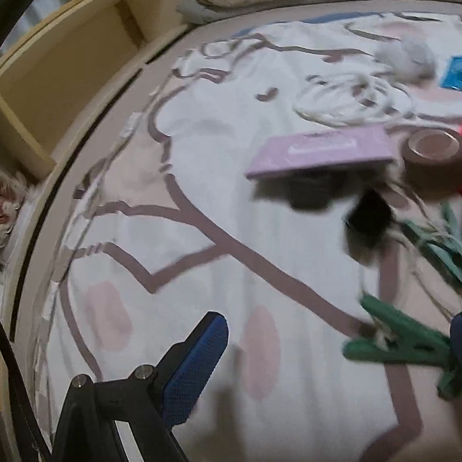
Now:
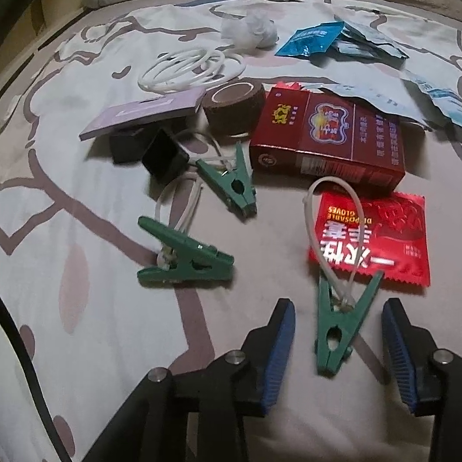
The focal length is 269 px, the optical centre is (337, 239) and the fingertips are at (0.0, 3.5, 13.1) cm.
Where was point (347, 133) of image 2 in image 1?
out of view
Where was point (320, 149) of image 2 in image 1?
out of view
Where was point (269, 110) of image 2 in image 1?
out of view
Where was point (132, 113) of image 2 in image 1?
[310, 153]
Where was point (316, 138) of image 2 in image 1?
out of view
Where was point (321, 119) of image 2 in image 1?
out of view
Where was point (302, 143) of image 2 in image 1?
out of view
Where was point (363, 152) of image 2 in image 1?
out of view
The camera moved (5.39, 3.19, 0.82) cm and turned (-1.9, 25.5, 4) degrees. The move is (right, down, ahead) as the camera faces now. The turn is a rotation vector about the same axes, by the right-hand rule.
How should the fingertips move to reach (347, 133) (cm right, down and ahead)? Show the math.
Match in image 1: out of view, so can't triangulate
Estimated depth ≈ 14.7 cm
Right of the camera ≈ 0.6 cm
Down from the camera ≈ -6.1 cm
Offset = (right, down, depth) − fingertips = (0.6, -6.1, 14.7) − (0.0, 3.5, 13.1) = (0.6, -9.6, 1.6) cm
Would the fingertips close on that exact spot? no
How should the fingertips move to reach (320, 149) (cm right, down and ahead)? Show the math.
Match in image 1: out of view, so can't triangulate
Estimated depth ≈ 13.9 cm
Right of the camera ≈ -0.9 cm
Down from the camera ≈ -4.9 cm
Offset = (right, down, depth) − fingertips = (-0.9, -4.9, 13.9) − (0.0, 3.5, 13.1) = (-0.9, -8.4, 0.8) cm
Would the fingertips close on that exact spot? no
